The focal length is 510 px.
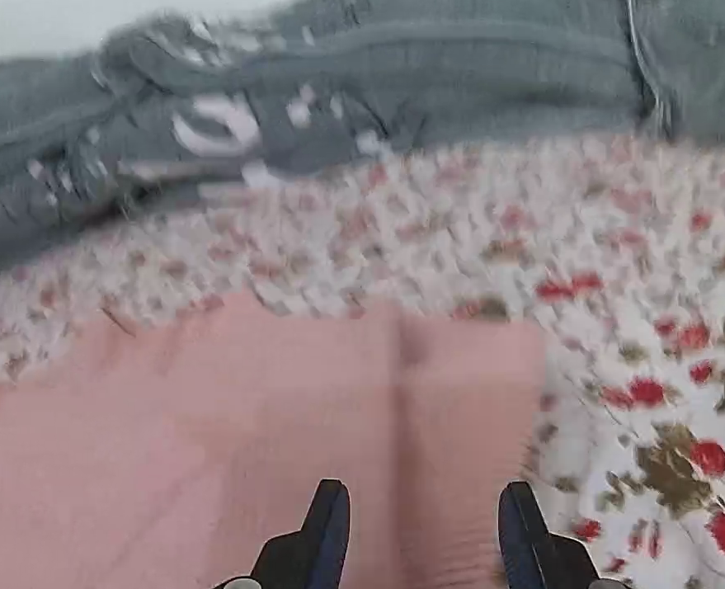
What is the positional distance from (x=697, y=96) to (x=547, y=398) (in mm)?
413

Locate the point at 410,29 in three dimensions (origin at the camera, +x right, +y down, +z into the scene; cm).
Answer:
(4.1, -27.2, 46.8)

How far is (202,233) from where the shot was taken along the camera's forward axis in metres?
0.515

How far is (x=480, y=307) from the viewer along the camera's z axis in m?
0.286

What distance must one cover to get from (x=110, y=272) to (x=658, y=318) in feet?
1.661

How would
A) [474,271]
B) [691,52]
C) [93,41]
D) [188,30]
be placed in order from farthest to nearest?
[93,41] → [188,30] → [691,52] → [474,271]

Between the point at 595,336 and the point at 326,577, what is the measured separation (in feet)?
0.659

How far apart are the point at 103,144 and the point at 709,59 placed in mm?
665

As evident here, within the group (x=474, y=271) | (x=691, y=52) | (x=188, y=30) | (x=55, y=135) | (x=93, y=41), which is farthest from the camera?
(x=93, y=41)

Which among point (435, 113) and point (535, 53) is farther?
point (435, 113)

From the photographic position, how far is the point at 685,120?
0.431m

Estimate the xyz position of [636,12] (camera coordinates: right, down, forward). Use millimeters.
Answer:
(267, -306, 414)

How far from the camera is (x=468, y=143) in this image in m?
0.505

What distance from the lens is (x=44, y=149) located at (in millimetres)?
550

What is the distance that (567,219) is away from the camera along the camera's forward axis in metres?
0.357

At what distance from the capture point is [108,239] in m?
0.586

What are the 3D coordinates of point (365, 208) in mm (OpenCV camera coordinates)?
(2, -78, 455)

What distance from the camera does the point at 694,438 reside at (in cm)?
17.1

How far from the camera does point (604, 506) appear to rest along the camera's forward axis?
0.160 metres

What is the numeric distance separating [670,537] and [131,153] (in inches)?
23.49

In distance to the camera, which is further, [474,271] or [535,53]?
[535,53]

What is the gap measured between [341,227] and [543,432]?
0.926 feet

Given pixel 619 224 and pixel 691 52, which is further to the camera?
pixel 691 52
